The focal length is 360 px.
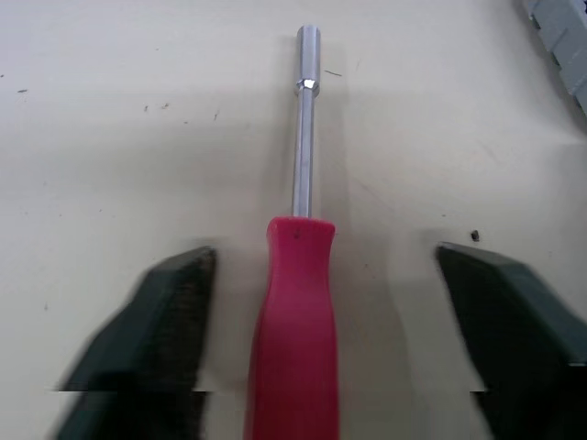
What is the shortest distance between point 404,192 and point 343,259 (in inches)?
1.29

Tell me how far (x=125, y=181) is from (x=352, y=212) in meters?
0.072

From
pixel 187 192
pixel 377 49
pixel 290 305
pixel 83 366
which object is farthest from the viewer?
pixel 377 49

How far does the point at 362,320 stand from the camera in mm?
98

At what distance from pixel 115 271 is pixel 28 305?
2.3 centimetres

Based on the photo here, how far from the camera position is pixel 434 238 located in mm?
111

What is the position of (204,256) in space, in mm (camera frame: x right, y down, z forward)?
(-24, 9, 94)

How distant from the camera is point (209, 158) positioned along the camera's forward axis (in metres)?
0.119

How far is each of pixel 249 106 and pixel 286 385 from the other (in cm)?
9.4

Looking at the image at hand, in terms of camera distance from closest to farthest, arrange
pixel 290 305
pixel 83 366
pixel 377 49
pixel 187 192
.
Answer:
pixel 83 366, pixel 290 305, pixel 187 192, pixel 377 49

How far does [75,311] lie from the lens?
94 mm

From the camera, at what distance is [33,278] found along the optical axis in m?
0.097

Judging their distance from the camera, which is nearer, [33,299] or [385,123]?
[33,299]

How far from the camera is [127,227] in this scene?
10.6 cm

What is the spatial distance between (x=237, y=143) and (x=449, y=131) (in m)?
0.077

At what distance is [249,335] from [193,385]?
19 mm

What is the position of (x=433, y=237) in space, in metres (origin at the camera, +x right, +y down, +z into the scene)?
(0.043, 0.005, 0.112)

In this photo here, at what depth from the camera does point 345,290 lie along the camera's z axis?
10.2 cm

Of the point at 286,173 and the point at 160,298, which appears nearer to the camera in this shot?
the point at 160,298

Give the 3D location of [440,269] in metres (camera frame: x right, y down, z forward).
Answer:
(0.042, 0.014, 0.104)

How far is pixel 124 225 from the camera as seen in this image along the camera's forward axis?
0.106m

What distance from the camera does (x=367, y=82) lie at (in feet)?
0.460
